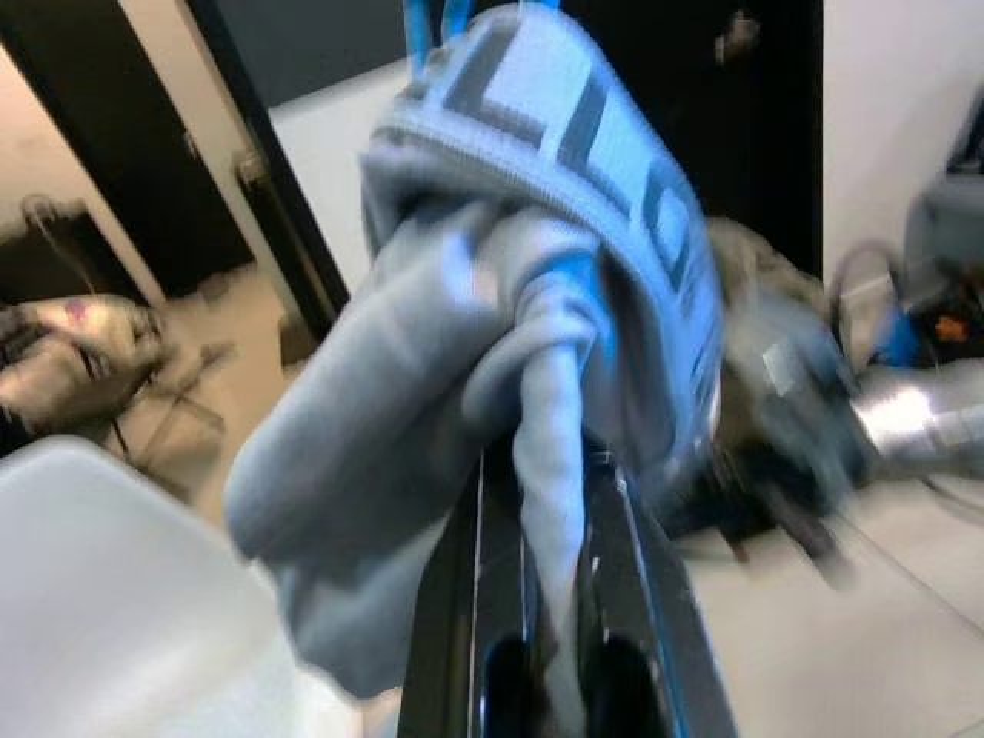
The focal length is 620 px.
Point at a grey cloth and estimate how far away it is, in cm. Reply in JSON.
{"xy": [538, 295], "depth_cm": 8.3}
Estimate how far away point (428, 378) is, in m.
0.090
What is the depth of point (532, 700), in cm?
6.7
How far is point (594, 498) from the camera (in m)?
0.077
